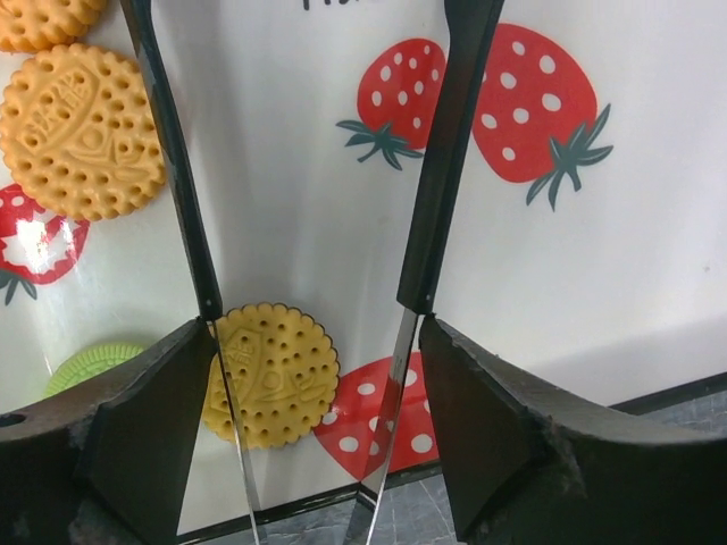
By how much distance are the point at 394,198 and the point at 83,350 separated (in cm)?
11.0

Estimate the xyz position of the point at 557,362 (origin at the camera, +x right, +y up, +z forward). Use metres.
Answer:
(0.072, -0.034, 0.190)

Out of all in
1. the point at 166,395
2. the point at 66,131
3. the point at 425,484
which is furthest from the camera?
the point at 425,484

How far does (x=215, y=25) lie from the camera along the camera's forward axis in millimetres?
143

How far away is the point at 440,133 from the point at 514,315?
71mm

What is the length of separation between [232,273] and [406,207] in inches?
2.42

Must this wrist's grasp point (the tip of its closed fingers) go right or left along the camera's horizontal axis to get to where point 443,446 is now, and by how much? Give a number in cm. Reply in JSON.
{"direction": "right", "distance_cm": 3.5}

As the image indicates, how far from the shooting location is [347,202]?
0.530ft

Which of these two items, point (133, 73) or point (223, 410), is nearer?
point (133, 73)

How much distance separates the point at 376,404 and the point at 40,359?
0.110 metres

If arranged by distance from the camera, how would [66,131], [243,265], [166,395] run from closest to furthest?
[166,395] < [66,131] < [243,265]

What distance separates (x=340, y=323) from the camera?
6.55 inches

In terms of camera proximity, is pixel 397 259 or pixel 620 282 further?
pixel 620 282

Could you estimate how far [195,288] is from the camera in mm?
149

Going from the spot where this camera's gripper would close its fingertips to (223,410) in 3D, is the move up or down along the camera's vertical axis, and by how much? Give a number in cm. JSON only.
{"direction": "down", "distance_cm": 2.8}

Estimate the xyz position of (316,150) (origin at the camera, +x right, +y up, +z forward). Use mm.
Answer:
(-15, 39, 156)

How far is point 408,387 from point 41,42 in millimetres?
155

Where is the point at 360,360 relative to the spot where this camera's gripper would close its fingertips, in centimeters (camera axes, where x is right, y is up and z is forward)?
(1.4, -1.3, 2.2)

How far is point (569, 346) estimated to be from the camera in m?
0.190

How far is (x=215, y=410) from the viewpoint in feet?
0.511

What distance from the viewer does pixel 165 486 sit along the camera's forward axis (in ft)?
0.336

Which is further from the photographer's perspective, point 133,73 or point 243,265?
point 243,265

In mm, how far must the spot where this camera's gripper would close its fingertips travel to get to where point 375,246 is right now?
36

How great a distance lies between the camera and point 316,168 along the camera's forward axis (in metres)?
0.157

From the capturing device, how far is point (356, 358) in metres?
0.170

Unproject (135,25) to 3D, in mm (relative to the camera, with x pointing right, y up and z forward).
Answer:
(-63, 68, 130)

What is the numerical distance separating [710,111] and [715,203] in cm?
3.4
